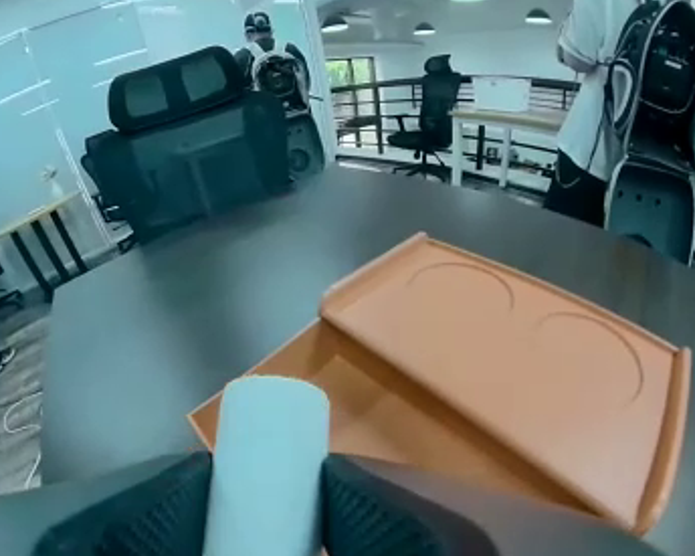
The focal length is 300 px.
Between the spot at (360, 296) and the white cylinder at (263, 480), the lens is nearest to the white cylinder at (263, 480).
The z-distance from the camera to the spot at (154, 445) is 20.0 cm.
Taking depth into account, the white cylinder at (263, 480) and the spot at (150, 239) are 79.2 cm apart.
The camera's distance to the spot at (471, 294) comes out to 24.4 cm.
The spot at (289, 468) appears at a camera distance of 9.1 cm.
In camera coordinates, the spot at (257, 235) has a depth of 53.7 cm.
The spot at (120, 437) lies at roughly 20.3 cm from the camera.
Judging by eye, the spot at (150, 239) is 68.9 cm from the camera.
